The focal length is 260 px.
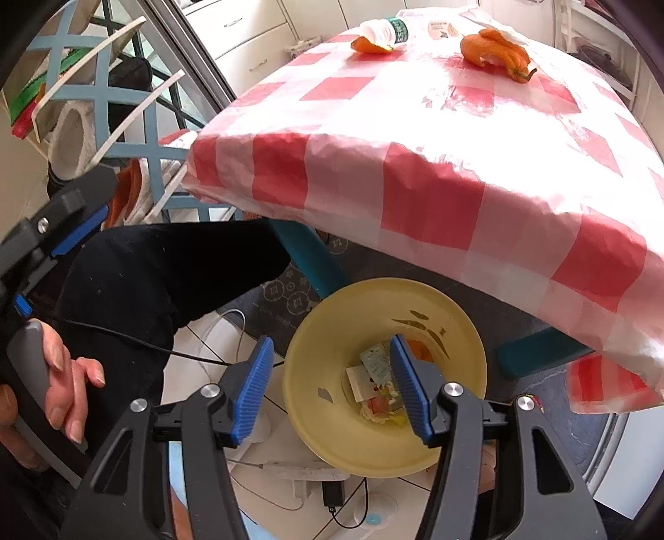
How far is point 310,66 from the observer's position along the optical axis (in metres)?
0.234

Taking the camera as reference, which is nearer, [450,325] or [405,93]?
[405,93]

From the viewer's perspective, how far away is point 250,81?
1.031 m

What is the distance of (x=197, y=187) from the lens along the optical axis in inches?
9.29

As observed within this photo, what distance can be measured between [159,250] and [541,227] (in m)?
0.362

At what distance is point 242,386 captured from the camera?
0.268 ft

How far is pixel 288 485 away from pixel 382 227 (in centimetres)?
53.7

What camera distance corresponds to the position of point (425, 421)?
0.067 meters

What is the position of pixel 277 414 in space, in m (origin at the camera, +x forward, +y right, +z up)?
(0.491, -0.118, -0.297)

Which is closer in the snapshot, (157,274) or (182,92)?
(157,274)

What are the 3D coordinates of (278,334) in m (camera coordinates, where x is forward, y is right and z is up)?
(0.571, -0.123, -0.128)

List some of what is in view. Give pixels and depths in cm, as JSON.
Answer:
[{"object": "power strip", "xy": [307, 470], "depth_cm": 37.5}]

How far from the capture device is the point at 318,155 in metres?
0.144

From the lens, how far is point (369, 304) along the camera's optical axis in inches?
12.72

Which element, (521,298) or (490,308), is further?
(490,308)

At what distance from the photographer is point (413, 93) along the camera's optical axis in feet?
0.495

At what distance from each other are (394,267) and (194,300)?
410mm

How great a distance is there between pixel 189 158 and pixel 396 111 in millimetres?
222
